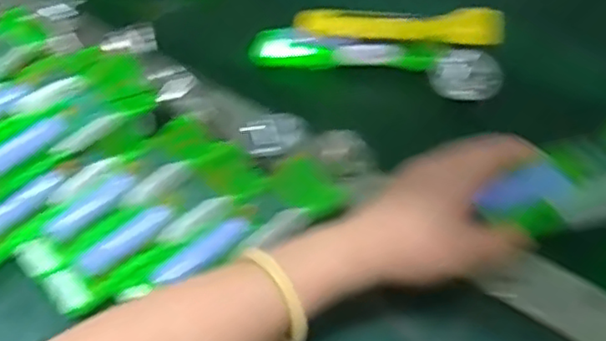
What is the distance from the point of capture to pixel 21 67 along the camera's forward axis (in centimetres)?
60.2

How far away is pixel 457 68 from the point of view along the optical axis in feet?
1.793

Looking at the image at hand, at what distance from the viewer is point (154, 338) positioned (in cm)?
32.1

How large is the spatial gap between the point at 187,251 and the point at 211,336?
0.111 meters

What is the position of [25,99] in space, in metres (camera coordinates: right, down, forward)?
(-0.225, -0.057, 0.526)

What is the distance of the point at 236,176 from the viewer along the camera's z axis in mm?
478

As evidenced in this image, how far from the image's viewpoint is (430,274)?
37.5 cm

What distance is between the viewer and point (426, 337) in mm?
407

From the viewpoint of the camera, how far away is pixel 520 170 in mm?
403

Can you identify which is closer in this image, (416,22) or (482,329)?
(482,329)

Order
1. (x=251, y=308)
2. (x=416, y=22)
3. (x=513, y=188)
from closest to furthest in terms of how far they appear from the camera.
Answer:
(x=251, y=308) < (x=513, y=188) < (x=416, y=22)

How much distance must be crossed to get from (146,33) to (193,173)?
0.597ft

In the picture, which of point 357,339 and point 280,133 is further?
point 280,133

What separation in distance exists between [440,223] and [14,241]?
1.031 ft

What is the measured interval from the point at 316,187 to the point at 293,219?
44 mm

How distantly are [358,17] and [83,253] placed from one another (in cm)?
31.4

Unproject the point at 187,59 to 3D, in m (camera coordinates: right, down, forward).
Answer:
(-0.147, -0.141, 0.825)

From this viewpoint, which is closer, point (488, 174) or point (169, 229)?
point (488, 174)

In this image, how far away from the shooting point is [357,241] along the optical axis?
37.1 centimetres

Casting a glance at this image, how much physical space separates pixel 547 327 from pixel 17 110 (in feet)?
1.400

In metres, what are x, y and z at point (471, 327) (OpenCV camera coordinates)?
(0.106, 0.098, 0.408)

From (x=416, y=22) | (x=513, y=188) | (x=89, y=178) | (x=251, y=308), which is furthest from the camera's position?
(x=416, y=22)

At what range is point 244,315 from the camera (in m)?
0.345
